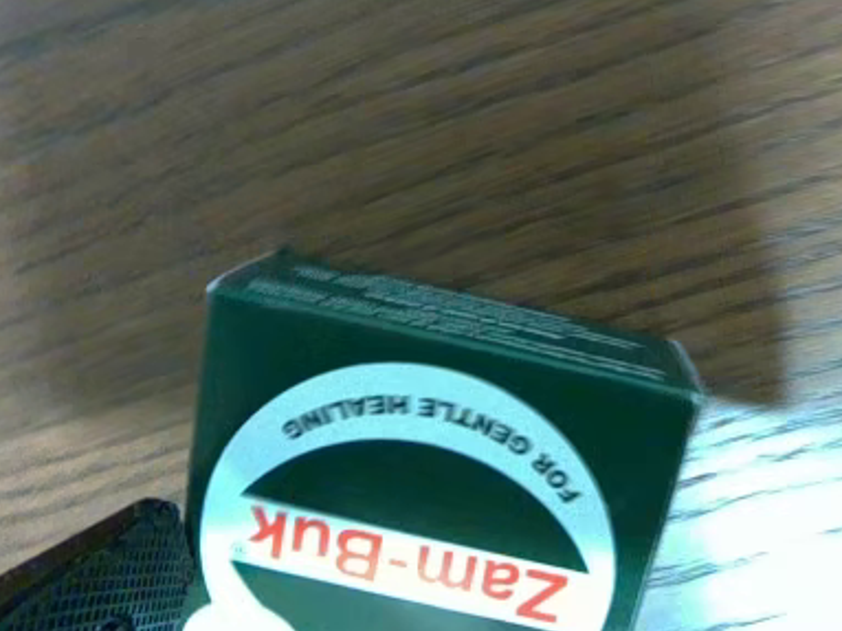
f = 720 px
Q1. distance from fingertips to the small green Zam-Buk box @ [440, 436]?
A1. About 17 mm

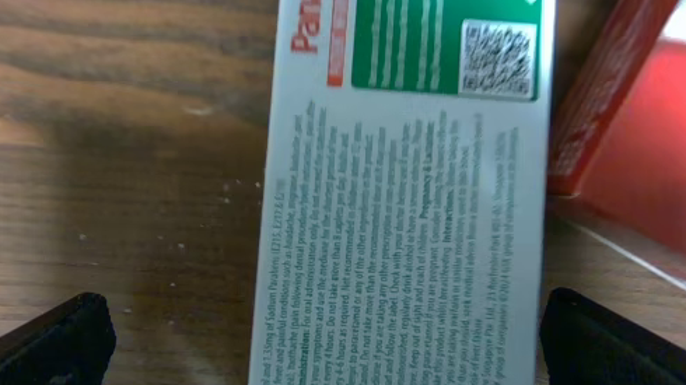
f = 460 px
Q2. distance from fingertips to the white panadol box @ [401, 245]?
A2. About 28 mm

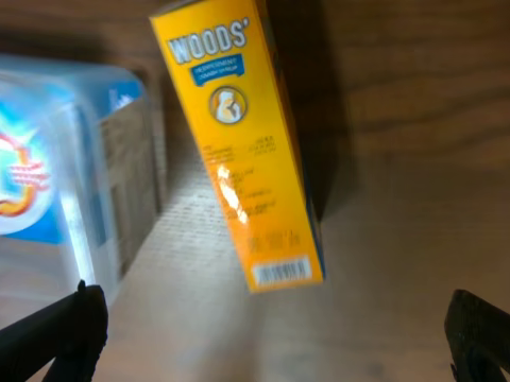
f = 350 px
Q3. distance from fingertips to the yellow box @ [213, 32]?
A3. About 106 mm

